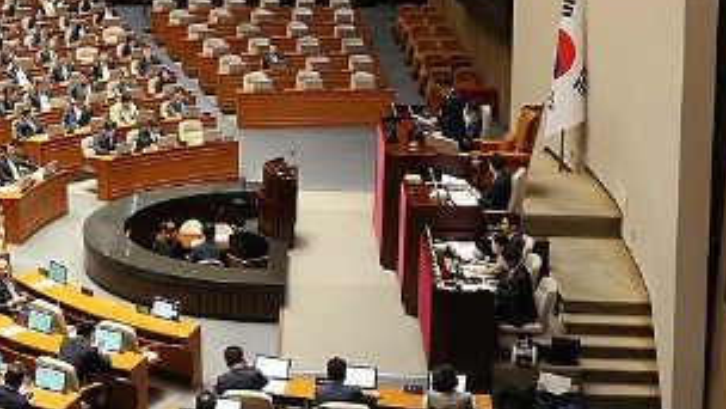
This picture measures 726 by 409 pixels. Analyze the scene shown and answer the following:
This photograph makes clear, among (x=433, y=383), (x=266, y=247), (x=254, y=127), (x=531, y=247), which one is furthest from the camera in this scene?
(x=254, y=127)

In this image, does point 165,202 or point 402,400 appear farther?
point 165,202

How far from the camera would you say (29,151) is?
19907 mm

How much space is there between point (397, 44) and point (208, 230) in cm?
1478

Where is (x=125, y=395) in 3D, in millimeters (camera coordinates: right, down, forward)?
(-2099, 1688, 12170)

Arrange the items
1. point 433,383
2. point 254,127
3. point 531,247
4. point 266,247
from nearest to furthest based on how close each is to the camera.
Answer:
point 433,383 < point 531,247 < point 266,247 < point 254,127

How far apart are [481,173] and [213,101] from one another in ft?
33.6

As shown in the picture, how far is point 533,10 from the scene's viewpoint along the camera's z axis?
758 inches

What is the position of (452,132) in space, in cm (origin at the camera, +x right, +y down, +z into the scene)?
(122, -98, 1919)

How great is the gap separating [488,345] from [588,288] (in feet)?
4.90

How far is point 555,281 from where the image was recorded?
43.5 feet

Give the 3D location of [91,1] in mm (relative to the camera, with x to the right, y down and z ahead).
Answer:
(-6306, -4723, 32077)

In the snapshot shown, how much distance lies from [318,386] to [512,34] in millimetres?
11678

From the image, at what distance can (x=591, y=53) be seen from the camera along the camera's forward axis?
1591cm

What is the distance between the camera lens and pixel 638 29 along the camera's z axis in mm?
13442

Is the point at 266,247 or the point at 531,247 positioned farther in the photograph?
the point at 266,247

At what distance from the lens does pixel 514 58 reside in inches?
812

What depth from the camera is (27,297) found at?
14093mm

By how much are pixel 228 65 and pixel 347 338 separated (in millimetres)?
12210

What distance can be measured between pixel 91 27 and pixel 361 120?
729 cm

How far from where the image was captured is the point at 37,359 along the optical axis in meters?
11.7

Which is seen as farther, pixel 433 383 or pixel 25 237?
pixel 25 237

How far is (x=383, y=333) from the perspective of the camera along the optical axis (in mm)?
14219
